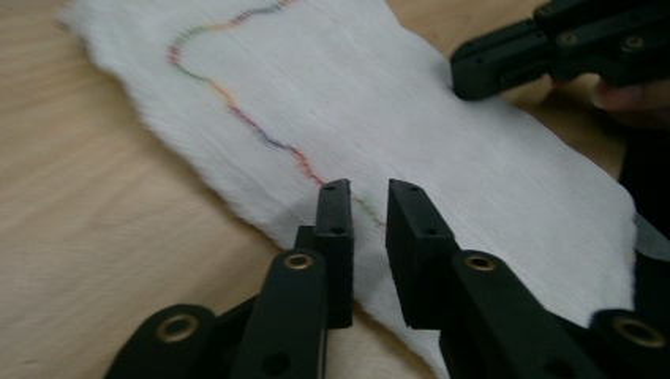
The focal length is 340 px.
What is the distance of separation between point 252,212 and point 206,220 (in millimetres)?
14

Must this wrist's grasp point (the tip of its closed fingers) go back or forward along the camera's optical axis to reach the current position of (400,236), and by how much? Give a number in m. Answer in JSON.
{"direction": "back", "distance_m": 0.032}

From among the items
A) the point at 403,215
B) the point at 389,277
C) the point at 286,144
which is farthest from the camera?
the point at 286,144

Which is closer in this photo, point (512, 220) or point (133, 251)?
point (133, 251)

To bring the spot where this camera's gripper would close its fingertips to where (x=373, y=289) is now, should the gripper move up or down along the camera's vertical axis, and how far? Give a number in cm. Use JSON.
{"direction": "down", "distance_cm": 2.7}

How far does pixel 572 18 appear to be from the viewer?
6.16 inches

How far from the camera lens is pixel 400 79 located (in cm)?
17.0

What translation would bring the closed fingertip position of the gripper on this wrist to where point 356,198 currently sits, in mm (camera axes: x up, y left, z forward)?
(-1, 3, 5)

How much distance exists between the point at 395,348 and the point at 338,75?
0.12 m

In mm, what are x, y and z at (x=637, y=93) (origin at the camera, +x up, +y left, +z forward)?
(43, -136, 153)

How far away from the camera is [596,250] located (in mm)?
146

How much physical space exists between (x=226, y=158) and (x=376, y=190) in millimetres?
54

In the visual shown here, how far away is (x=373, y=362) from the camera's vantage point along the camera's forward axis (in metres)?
0.10

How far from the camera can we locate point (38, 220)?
0.307 feet

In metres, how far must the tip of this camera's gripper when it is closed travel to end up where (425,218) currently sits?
0.04

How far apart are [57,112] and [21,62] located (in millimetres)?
24

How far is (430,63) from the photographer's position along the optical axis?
18.3 cm

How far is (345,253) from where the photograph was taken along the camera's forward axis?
74 millimetres

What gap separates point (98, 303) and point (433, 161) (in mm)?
127

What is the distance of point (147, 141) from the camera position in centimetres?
11.5

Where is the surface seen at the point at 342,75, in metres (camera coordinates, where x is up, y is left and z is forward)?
(0.054, -0.003, 0.161)

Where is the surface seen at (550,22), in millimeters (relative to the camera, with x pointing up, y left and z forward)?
(77, -100, 157)

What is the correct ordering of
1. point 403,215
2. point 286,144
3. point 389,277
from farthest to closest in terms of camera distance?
point 286,144 → point 389,277 → point 403,215

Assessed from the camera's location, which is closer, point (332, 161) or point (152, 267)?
point (152, 267)

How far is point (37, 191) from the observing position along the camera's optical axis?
9.7cm

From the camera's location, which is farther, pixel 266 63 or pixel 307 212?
pixel 266 63

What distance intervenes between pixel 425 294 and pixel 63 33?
0.15 meters
